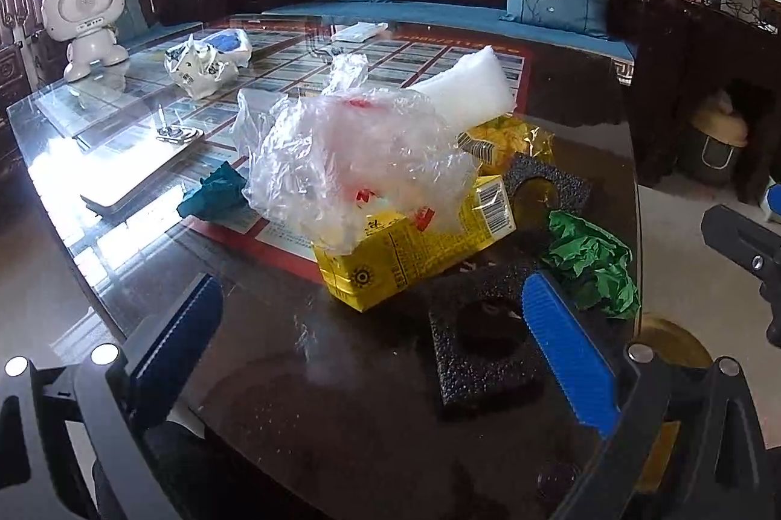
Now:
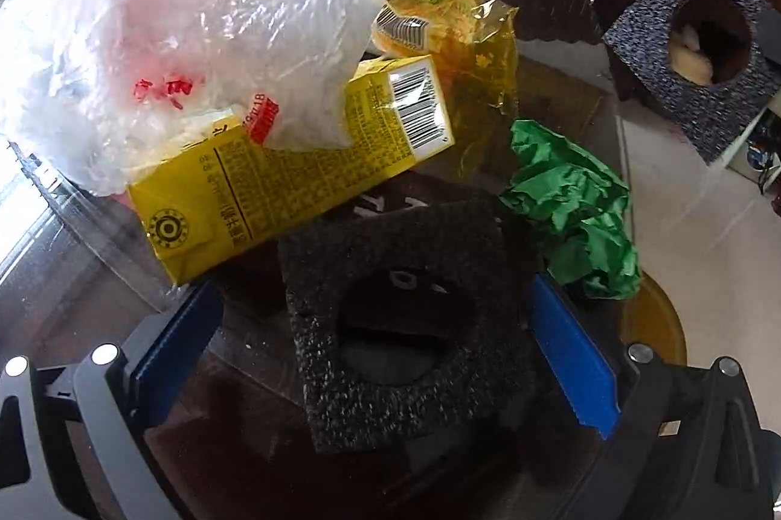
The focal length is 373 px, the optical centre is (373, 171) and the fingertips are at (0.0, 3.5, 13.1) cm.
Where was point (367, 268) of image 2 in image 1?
[473, 299]
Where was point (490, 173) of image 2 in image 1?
[537, 244]
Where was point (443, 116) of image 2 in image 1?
[509, 213]
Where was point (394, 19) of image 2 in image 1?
[470, 141]
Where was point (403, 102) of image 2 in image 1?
[485, 205]
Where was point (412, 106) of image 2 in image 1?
[490, 207]
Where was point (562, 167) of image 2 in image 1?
[581, 238]
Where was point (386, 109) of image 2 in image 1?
[476, 210]
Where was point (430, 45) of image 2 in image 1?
[496, 160]
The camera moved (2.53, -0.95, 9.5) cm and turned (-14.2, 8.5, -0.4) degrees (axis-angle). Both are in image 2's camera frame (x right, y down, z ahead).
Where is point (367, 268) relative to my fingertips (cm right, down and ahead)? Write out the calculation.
Same point in image 1: (473, 299)
Lens distortion: too large to triangulate
Estimated depth ≈ 10.6 cm
Right of the camera = (x - centre x) * depth / focal length = (367 - 373) * 10.6 / 373 = -0.2 cm
Down from the camera = (y - centre y) * depth / focal length = (268 - 171) * 10.6 / 373 = 2.8 cm
Offset = (right, down, depth) - fingertips = (-0.2, 2.8, 10.6) - (0.0, 3.5, 13.1) = (-0.2, -0.7, -2.5) cm
If I closed now, would that point be between the fingertips? maybe
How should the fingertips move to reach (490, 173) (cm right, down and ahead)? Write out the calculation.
Same point in image 1: (537, 244)
Lens distortion: too large to triangulate
Estimated depth ≈ 18.8 cm
Right of the camera ≈ 6.1 cm
Down from the camera ≈ 0.1 cm
Offset = (right, down, depth) - fingertips = (6.1, 0.1, 18.8) - (0.0, 3.5, 13.1) = (6.1, -3.4, 5.7) cm
If I closed now, would that point be between the fingertips? no
